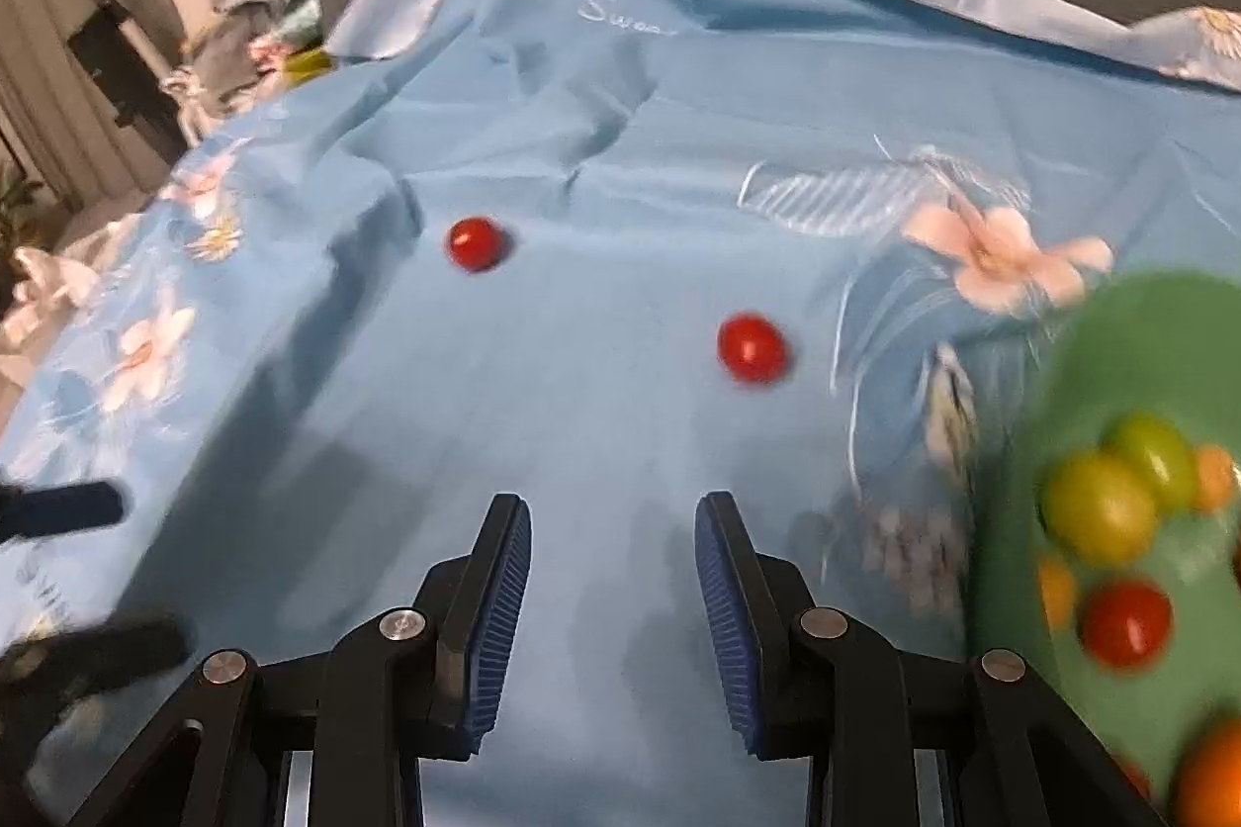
I need the width of the brighter red cherry tomato at (750, 341). Answer: Approx. 0.026 m.
